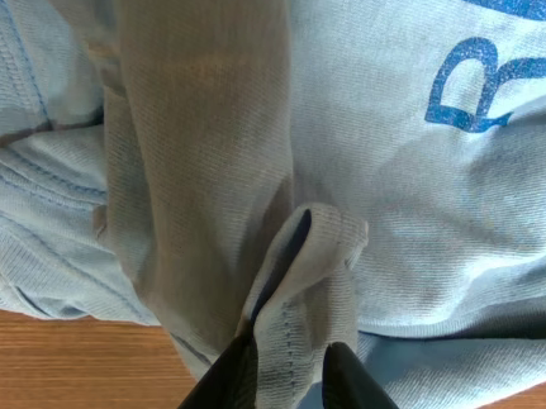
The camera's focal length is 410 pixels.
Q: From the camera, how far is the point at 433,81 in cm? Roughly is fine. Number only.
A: 12
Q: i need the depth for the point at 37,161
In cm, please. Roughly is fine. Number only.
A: 13
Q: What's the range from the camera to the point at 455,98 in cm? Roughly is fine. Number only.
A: 12
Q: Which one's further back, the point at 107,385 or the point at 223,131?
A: point at 107,385
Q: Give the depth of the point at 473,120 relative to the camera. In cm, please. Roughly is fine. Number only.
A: 13
